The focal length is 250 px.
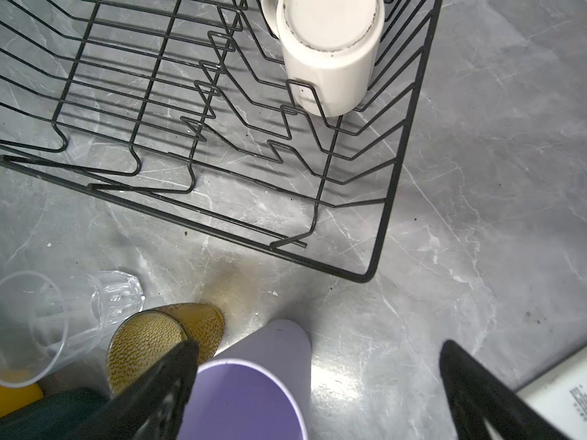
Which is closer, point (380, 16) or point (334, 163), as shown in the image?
point (380, 16)

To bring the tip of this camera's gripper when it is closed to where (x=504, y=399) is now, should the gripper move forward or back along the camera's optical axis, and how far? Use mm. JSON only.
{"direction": "back", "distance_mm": 32}

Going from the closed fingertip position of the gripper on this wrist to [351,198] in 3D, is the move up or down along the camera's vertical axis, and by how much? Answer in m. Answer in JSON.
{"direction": "up", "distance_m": 0.070}

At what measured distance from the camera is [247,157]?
29.4 cm

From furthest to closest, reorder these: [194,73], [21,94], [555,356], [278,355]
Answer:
[21,94] → [194,73] → [555,356] → [278,355]

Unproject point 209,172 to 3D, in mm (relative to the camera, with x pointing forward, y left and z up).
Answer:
(301, 97, 53)

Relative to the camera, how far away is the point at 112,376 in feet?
0.704

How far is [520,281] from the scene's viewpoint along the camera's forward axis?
229 millimetres

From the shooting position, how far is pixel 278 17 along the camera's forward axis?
0.180 metres

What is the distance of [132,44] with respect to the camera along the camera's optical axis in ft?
1.107

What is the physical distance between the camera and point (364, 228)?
0.262m

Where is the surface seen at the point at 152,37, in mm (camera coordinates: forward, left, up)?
(333, 183, 225)

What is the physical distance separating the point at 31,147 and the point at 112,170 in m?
0.098

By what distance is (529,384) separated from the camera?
21.8 centimetres

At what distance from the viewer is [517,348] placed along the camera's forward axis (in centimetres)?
22.5

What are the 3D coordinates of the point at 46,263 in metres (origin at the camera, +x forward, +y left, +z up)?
(0.329, 0.297, -0.048)

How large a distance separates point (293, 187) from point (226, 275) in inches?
4.68

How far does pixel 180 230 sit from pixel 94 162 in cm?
14.4

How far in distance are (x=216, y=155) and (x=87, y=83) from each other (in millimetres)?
201

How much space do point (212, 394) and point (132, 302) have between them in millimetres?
160

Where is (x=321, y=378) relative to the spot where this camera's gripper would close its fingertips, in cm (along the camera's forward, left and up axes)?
(16.1, -2.3, -10.5)

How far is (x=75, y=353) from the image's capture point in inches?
8.97

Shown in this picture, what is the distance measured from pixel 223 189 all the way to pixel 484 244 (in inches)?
11.32

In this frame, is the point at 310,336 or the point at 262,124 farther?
the point at 262,124

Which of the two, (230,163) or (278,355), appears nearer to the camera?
(278,355)

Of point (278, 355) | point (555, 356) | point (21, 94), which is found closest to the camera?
point (278, 355)

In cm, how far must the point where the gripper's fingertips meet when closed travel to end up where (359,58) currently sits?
18.0
